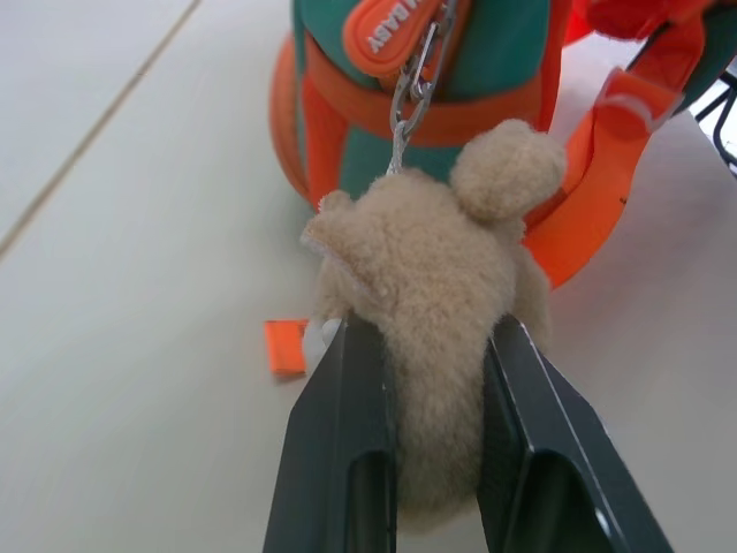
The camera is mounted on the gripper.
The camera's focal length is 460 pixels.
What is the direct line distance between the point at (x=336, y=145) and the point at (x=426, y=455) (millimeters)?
101mm
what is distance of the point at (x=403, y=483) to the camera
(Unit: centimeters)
6.8cm
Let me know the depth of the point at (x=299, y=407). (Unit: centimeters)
6.3cm
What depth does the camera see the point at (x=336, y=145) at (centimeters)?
14.0cm
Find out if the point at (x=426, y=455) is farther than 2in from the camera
yes
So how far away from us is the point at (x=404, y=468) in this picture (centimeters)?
6.8cm
